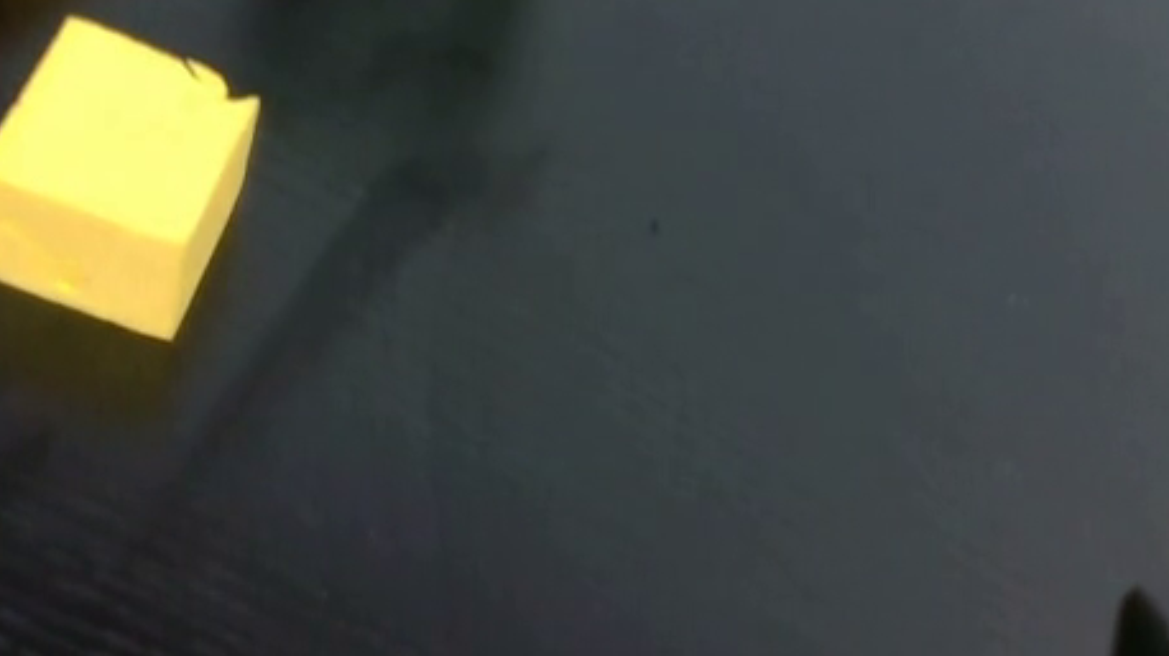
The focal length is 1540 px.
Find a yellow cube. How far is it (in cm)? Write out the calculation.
Location: (113, 169)
Endpoints: (60, 302), (156, 52)
Size in pixels = sqrt((156 - 60)^2 + (302 - 52)^2) = 268 px
True size ≈ 5.1 cm
Distance = focal length * true size / size in pixels = 1540 * 5.1 / 268 = 29.3 cm
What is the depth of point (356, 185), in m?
0.33
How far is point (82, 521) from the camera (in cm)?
27.7
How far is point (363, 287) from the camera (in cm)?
31.9
